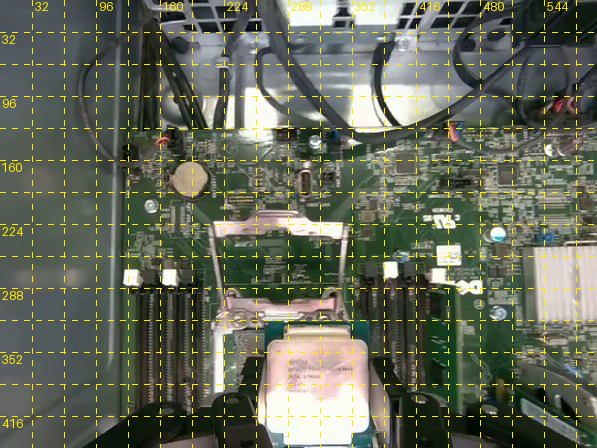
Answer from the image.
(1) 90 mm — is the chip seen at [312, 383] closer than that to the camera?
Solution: no
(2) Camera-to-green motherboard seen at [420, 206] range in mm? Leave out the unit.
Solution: 210
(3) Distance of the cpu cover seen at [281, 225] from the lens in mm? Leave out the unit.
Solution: 207
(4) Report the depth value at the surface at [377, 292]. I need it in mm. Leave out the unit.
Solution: 203
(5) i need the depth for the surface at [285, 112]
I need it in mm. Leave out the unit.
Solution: 228
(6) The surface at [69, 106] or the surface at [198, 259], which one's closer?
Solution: surface at [69, 106]
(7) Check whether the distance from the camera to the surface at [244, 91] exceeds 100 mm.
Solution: yes
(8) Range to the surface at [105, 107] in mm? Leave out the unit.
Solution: 199
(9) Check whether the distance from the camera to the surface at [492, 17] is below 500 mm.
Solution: yes
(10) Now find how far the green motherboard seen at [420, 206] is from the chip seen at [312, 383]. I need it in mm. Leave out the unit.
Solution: 114
